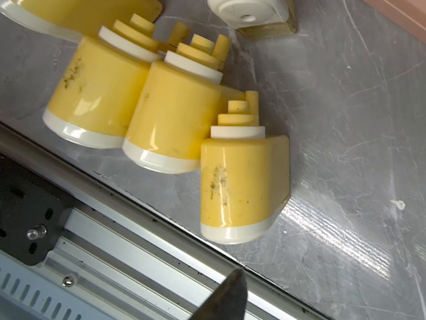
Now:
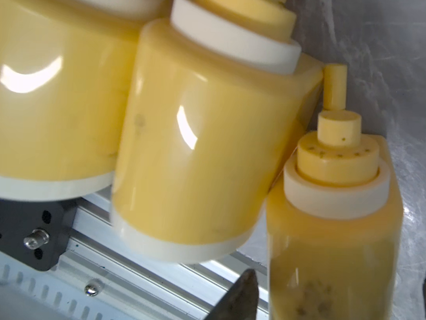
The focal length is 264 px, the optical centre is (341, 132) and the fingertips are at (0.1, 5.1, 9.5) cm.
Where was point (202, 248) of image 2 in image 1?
[167, 160]
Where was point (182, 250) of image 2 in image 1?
[158, 158]
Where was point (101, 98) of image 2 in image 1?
[127, 94]
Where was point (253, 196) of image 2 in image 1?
[196, 142]
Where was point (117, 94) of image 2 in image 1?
[135, 93]
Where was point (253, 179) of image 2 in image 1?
[197, 133]
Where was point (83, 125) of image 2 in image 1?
[117, 105]
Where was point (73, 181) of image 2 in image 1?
[105, 135]
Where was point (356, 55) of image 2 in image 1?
[268, 89]
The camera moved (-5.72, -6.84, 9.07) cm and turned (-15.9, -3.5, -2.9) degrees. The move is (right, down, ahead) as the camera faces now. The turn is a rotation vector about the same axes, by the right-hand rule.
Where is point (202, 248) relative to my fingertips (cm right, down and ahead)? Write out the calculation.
Match in image 1: (167, 160)
Lens distortion: small
Corrected for the turn = (167, 160) rotated by (15.9, 3.5, 2.9) degrees = (188, 78)
Disparity in y = 78 - 248 = -170 px
Pixels from centre = 78 - 132 = -54 px
Depth = (focal length * move down - pixels from centre * move ahead) / disparity = (264 * (-6.84) - (-54) * 9.07) / (-170) = (-1805.76 - (-489.78)) / (-170) = -1315.98 / (-170) = 7.7 cm
Right of the camera: about -4.1 cm
Down from the camera: about 3.2 cm
Offset = (right, down, depth) - fingertips = (-4.1, 3.2, 7.7) - (0.1, 5.1, 9.5) = (-4.2, -1.9, -1.8) cm
Between the fingers? no
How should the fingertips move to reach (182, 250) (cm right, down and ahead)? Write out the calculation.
Match in image 1: (158, 158)
Lens distortion: small
Corrected for the turn = (158, 158) rotated by (15.9, 3.5, 2.9) degrees = (179, 76)
Disparity in y = 76 - 250 = -174 px
Pixels from centre = 76 - 132 = -56 px
Depth = (focal length * move down - pixels from centre * move ahead) / disparity = (264 * (-6.84) - (-56) * 9.07) / (-174) = (-1805.76 - (-507.92)) / (-174) = -1297.84 / (-174) = 7.5 cm
Right of the camera: about -4.5 cm
Down from the camera: about 3.1 cm
Offset = (right, down, depth) - fingertips = (-4.5, 3.1, 7.5) - (0.1, 5.1, 9.5) = (-4.6, -2.0, -2.0) cm
Between the fingers? no
